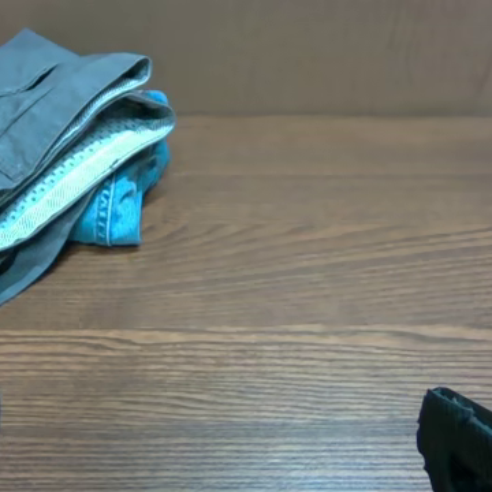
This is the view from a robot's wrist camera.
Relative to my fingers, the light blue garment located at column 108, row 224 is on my left.
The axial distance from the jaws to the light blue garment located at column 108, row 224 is 26.3cm.
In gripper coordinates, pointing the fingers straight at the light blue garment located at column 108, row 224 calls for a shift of 8.5cm left and 7.1cm down.
